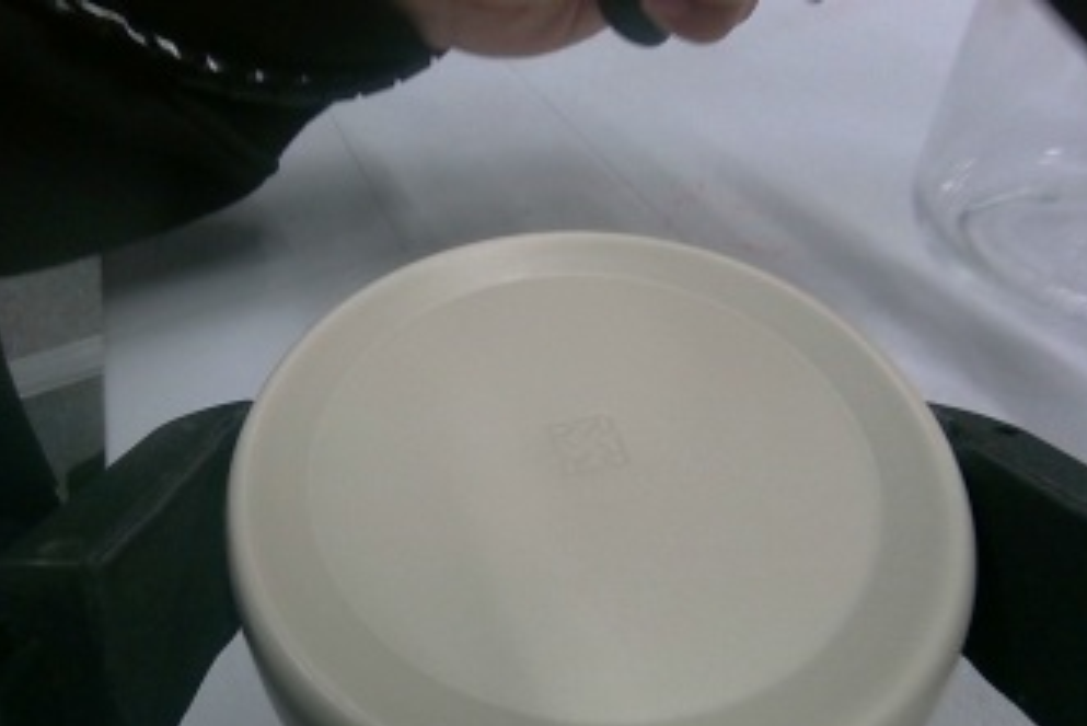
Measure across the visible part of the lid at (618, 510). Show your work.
Actual size ≈ 7.5 cm
Edges: (231, 510), (967, 510)
Size in the image = 967 - 231 = 736 px
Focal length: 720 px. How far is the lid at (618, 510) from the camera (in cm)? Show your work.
Depth = focal length × actual size / size in the image = 720 × 7.5 / 736 = 7.3 cm
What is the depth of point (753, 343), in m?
0.089
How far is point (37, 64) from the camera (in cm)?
19.0
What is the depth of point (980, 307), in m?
0.225
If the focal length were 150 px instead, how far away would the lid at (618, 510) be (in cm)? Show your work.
Depth = focal length × actual size / size in the image = 150 × 7.5 / 736 = 1.5 cm
